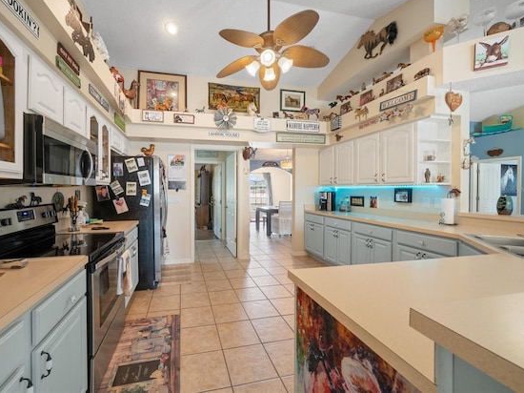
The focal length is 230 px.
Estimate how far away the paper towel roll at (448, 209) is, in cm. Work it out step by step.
Endpoints: (448, 197), (447, 224)
Physical size ≈ 30.1 cm
Size in the image = √((448 - 447)² + (224 - 197)²) = 27 px
Depth = focal length × physical size / size in the image = 230 × 30.1 / 27 = 256.4 cm
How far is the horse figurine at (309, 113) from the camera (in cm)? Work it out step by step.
Endpoints: (301, 111), (320, 111)
Physical size ≈ 33.5 cm
Size in the image = 320 - 301 = 19 px
Depth = focal length × physical size / size in the image = 230 × 33.5 / 19 = 405.5 cm
